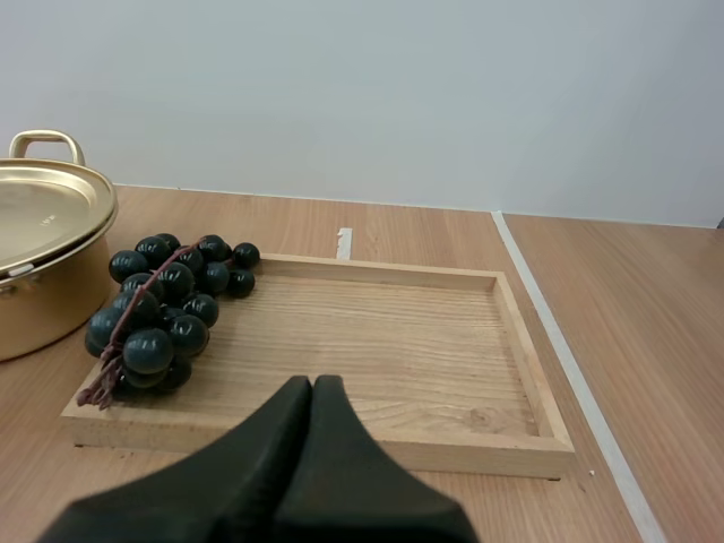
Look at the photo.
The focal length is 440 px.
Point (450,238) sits 0.44 metres from the camera.
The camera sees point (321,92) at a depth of 0.42 metres.
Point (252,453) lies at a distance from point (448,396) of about 0.21 metres.
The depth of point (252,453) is 0.07 metres.
